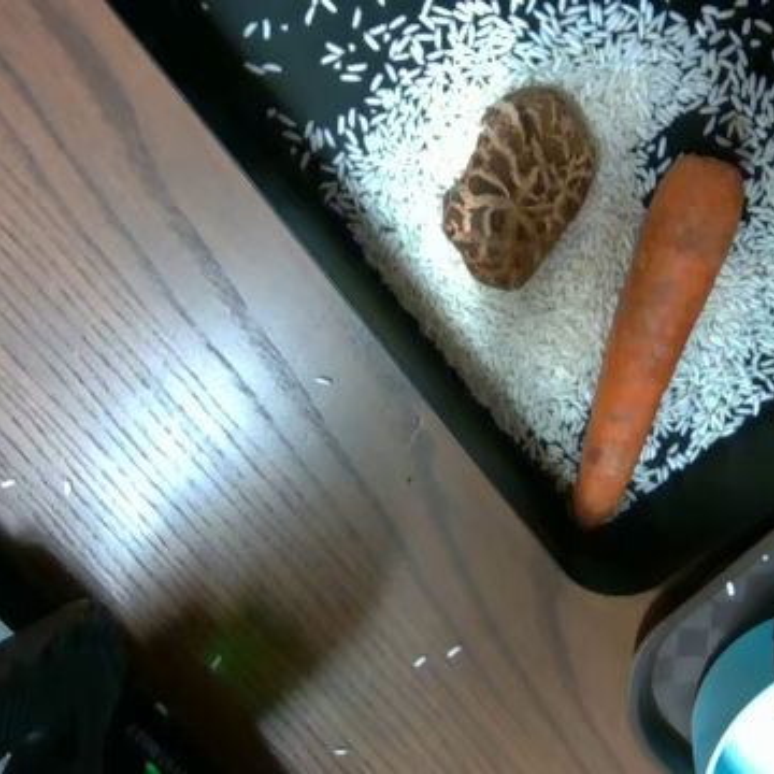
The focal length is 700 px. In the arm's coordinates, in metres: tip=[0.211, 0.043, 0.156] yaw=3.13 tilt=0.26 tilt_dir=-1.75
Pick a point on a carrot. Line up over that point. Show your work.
Carrot: pixel (699, 196)
Spot straight below the gripper: (429, 400)
Offset right in the image ≈ 0.083 m
Offset up in the image ≈ 0.068 m
Image right, in the arm's axes = (cos(yaw), sin(yaw)) = (cos(3.13), sin(3.13)) = (-1.000, 0.012)
Image up, in the arm's axes = (-sin(yaw), cos(yaw)) = (-0.012, -1.000)
Move = offset right × image right + offset up × image up = 0.083 × (-1.000, 0.012) + 0.068 × (-0.012, -1.000) = (-0.084, -0.067) m
Target = tip + move = (0.211, 0.043) + (-0.084, -0.067) = (0.127, -0.024) m
Distance to move = √((-0.084)² + (-0.067)²) = 0.107 m
Lined up before the move (within 0.02 m)? 0.107 ≥ 0.02, so no
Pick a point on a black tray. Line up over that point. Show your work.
Black tray: pixel (691, 525)
Spot straight below the gripper: (429, 400)
Offset right in the image ≈ 0.095 m
Offset up in the image ≈ -0.045 m
Image right, in the arm's axes = (cos(yaw), sin(yaw)) = (cos(3.13), sin(3.13)) = (-1.000, 0.012)
Image up, in the arm's axes = (-sin(yaw), cos(yaw)) = (-0.012, -1.000)
Move = offset right × image right + offset up × image up = 0.095 × (-1.000, 0.012) + (-0.045) × (-0.012, -1.000) = (-0.094, 0.046) m
Target = tip + move = (0.211, 0.043) + (-0.094, 0.046) = (0.117, 0.089) m
Distance to move = √((-0.094)² + 0.046²) = 0.105 m
Lined up before the move (within 0.02 m)? 0.105 ≥ 0.02, so no
